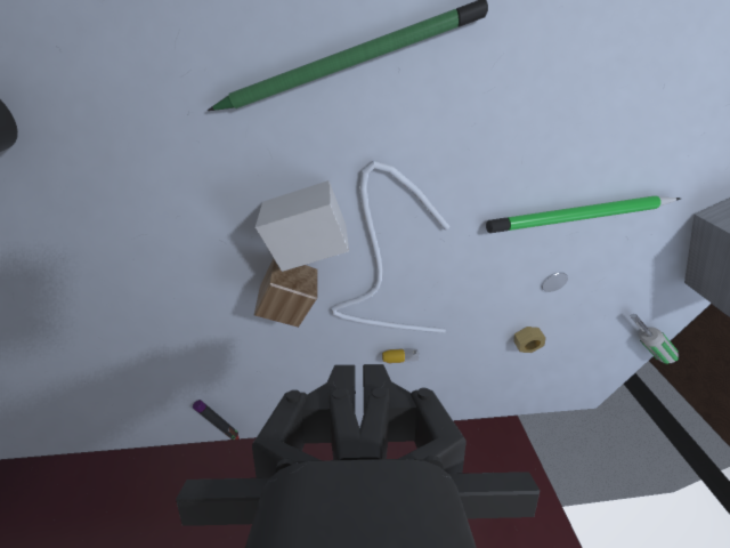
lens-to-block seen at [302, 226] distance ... 18.0 cm
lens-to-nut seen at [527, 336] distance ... 31.5 cm
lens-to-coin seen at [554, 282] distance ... 28.0 cm
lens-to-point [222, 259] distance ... 22.7 cm
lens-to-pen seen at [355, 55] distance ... 15.1 cm
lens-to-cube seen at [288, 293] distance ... 21.0 cm
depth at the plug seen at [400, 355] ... 31.2 cm
